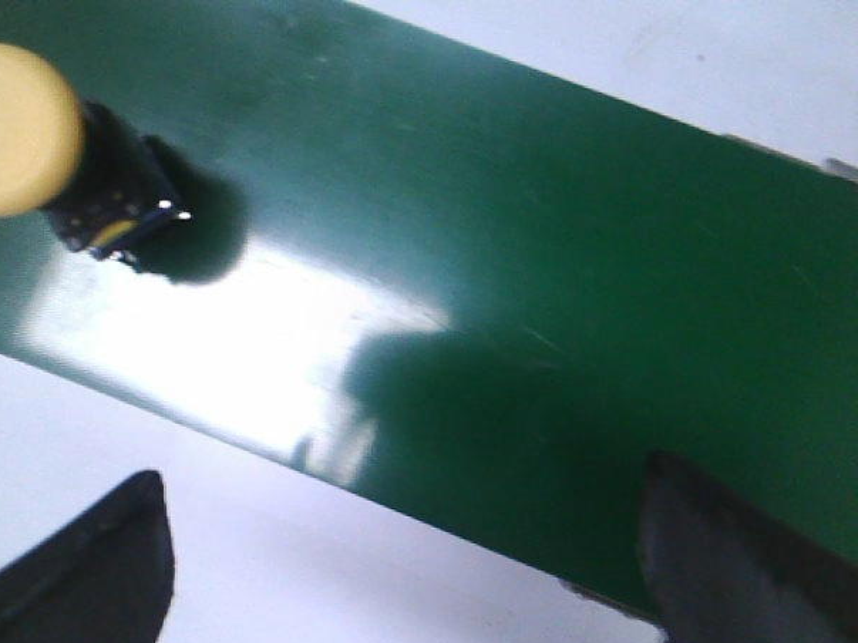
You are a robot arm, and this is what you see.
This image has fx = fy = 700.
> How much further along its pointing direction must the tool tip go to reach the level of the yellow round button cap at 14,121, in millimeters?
61 millimeters more.
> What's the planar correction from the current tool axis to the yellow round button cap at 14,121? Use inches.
You'd move 3 inches left and 2 inches up.
